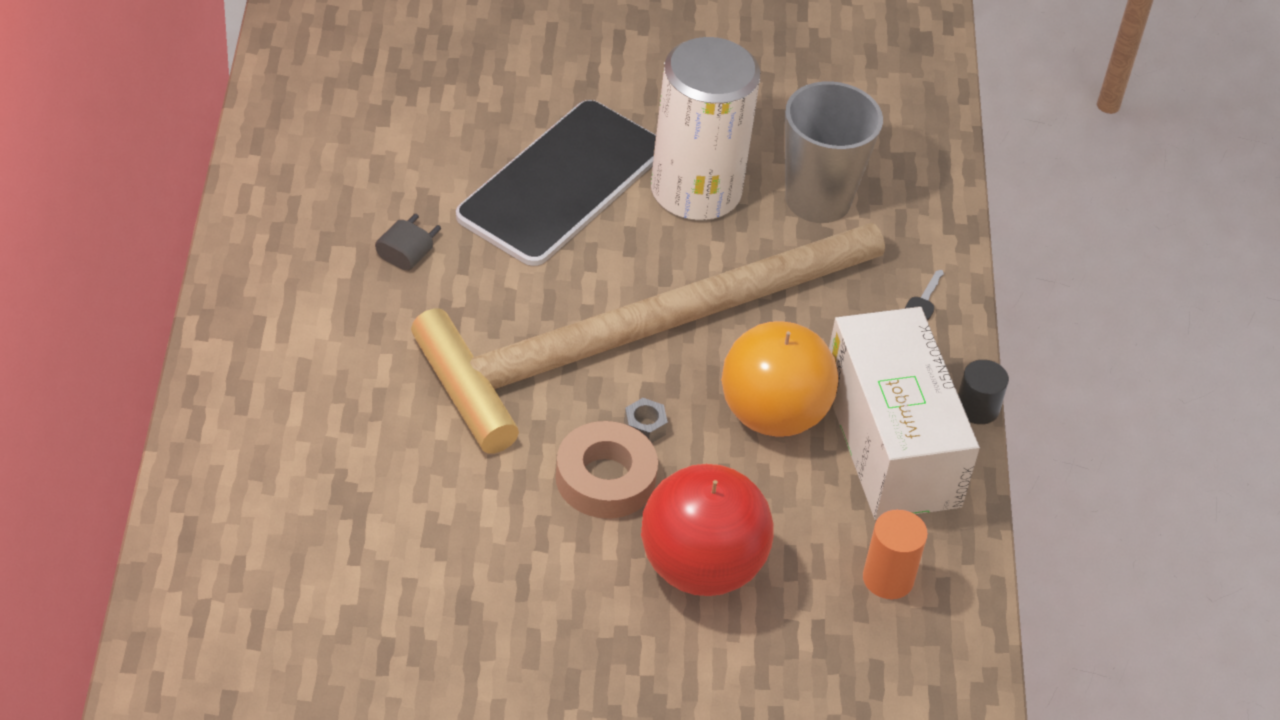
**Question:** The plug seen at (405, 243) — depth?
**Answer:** Around 1.65 m.

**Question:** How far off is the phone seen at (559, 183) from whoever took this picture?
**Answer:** Its depth is about 1.71 m.

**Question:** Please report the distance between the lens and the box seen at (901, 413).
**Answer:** Depth: 1.52 m.

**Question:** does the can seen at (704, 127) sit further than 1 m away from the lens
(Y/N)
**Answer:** Y

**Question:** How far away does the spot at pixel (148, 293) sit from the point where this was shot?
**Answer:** It's roughly 2.31 m from the lens.

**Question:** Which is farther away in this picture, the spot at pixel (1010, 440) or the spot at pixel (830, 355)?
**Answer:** The spot at pixel (1010, 440) sits farther back.

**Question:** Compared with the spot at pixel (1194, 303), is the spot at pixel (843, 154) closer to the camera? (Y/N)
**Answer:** Y

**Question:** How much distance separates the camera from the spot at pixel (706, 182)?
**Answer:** Depth: 1.68 m.

